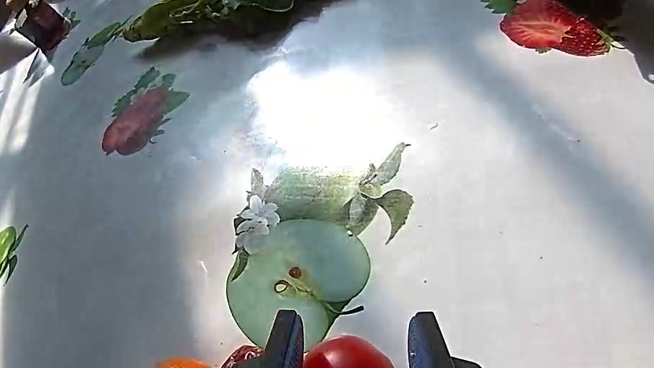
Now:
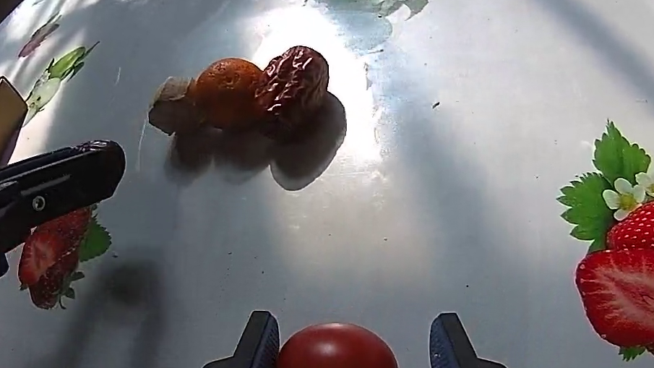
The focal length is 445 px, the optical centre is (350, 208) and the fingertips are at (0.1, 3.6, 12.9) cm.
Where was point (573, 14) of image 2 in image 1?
[612, 203]
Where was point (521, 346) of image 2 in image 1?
out of view
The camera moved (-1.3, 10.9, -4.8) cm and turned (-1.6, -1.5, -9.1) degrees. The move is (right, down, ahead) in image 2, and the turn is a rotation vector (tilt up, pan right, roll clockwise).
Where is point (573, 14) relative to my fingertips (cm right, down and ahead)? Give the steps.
In image 1: (612, 203)
Lens distortion: too large to triangulate
Estimated depth ≈ 19.2 cm
Right of the camera ≈ 11.4 cm
Down from the camera ≈ -10.0 cm
From the fingertips = (right, down, depth) - fingertips = (11.4, -10.0, 19.2) - (0.1, 3.6, 12.9) = (11.3, -13.6, 6.3) cm
Between the fingers? no
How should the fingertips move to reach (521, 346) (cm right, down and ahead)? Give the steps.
In image 1: out of view, so can't triangulate
Estimated depth ≈ 11.9 cm
Right of the camera ≈ 5.0 cm
Down from the camera ≈ 4.1 cm
From the fingertips = (right, down, depth) - fingertips = (5.0, 4.1, 11.9) - (0.1, 3.6, 12.9) = (4.9, 0.5, -1.0) cm
Between the fingers? maybe
